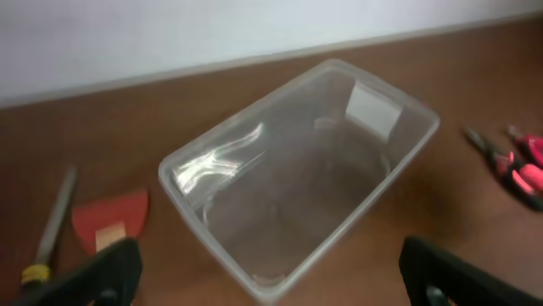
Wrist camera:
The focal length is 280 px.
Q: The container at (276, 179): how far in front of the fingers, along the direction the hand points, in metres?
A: Something like 0.282 metres.
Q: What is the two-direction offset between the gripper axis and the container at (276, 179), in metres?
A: It's 0.005 metres right and 0.144 metres down.
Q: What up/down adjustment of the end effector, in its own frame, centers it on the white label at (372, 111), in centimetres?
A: Move 5.7 centimetres down.
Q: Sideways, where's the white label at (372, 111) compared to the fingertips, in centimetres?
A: About 15.4 centimetres right, I think.
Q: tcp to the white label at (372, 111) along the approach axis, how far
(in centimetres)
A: Something like 34.2 centimetres.
